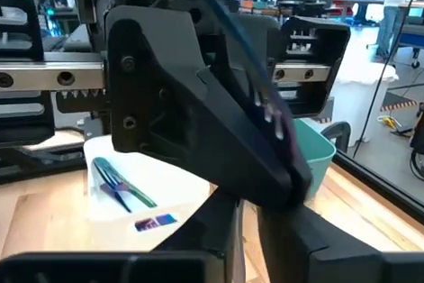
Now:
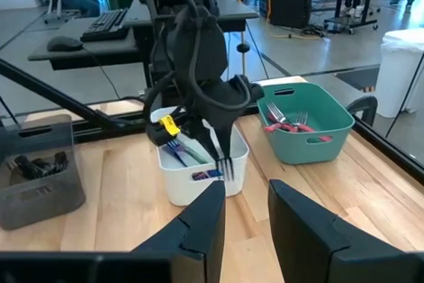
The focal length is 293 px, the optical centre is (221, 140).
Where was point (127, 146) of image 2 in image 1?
[53, 189]
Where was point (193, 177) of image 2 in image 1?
[138, 226]
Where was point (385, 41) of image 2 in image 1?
[339, 76]
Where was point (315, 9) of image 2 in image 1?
hidden
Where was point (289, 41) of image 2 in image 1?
hidden
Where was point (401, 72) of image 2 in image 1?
[354, 103]
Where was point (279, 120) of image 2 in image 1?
hidden
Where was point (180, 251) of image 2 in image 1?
on the gripper
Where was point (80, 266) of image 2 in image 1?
on the gripper
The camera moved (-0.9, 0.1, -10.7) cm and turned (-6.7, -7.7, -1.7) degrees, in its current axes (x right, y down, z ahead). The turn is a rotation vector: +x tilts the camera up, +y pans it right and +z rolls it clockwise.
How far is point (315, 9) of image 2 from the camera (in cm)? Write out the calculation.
In image 1: hidden, so can't triangulate
Depth ≈ 484.8 cm
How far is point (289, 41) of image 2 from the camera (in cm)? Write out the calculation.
In image 1: hidden, so can't triangulate
Depth ≈ 407.0 cm
